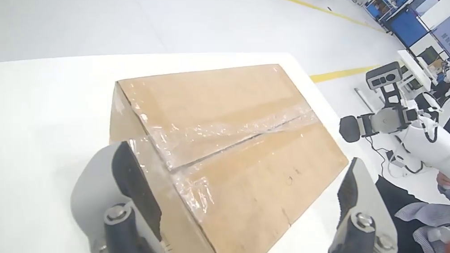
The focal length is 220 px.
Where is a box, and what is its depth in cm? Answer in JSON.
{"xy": [234, 154], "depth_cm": 25.9}
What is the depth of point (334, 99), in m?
2.483
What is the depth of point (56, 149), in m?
0.300
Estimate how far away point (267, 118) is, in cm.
32.4
